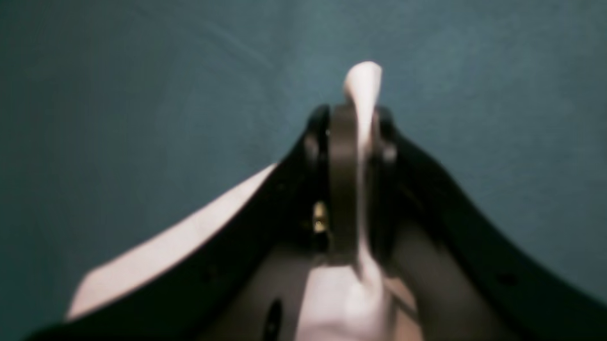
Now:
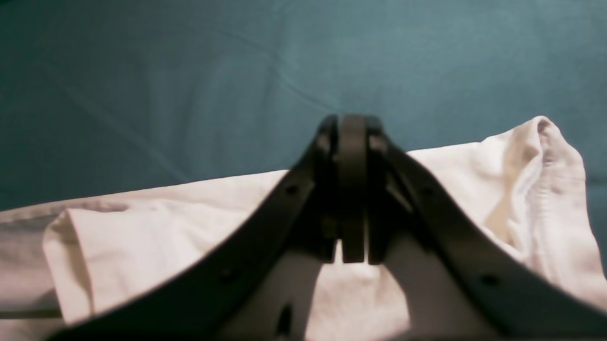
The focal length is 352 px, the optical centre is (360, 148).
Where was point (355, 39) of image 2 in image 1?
[479, 58]
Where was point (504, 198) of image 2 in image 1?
out of view
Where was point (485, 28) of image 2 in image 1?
out of view
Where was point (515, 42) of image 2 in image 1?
out of view
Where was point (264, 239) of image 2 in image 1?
on the gripper
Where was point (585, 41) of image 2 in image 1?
out of view
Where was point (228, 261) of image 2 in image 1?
on the gripper
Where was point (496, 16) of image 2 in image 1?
out of view
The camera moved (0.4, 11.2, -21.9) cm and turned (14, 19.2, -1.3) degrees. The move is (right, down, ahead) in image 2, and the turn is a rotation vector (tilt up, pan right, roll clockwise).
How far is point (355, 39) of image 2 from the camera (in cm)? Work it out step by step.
In image 1: (479, 58)
Lens distortion: small
Corrected for the turn = (479, 58) rotated by (-14, -19.2, 1.3) degrees = (356, 150)
Disparity in y = 150 − 39 = 111 px
Pixels from centre = 150 − 148 = 2 px
Depth = (focal length × move down − pixels from centre × move ahead) ÷ disparity = (352 × 11.2 − 2 × (-21.9)) ÷ 111 = (3942.4 − (-43.8)) ÷ 111 = 3986.2 ÷ 111 = 35.9 cm
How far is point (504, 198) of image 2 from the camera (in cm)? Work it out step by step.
In image 1: out of view, so can't triangulate
Estimated depth ≈ 23.8 cm
